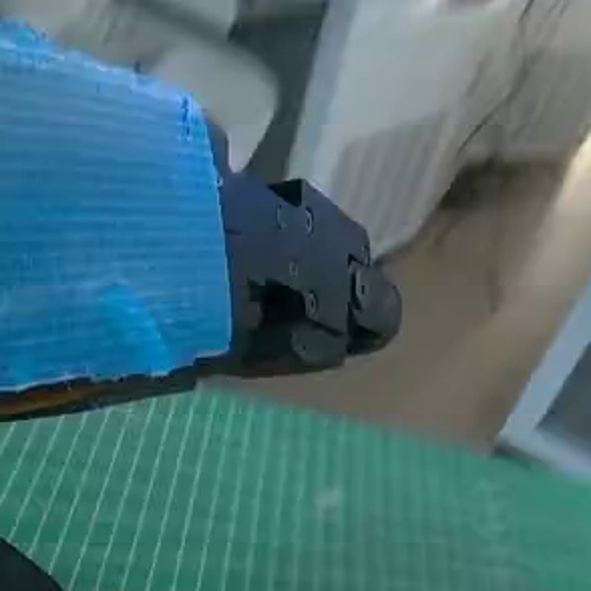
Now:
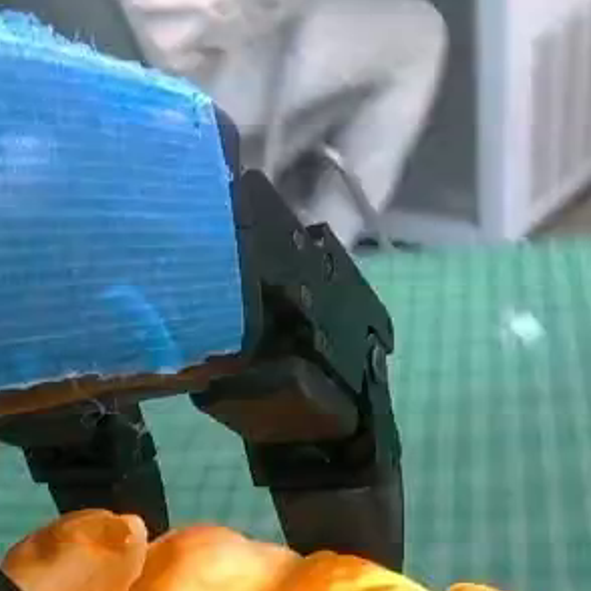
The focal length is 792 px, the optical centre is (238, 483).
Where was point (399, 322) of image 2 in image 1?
[240, 460]
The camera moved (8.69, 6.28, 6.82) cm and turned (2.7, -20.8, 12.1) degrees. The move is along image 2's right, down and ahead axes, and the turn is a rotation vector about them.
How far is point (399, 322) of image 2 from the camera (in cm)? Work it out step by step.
In image 1: (240, 460)
Lens distortion: small
Corrected for the turn = (240, 460) rotated by (-2.7, 20.8, -12.1) degrees = (538, 465)
Disparity in y = 465 - 322 = 143 px
Pixels from centre = 465 - 483 = -18 px
Depth = (focal length × move down - pixels from centre × move ahead) / disparity = (792 × 6.28 - (-18) × 6.82) / 143 = (4973.76 - (-122.76)) / 143 = 5096.52 / 143 = 35.6 cm
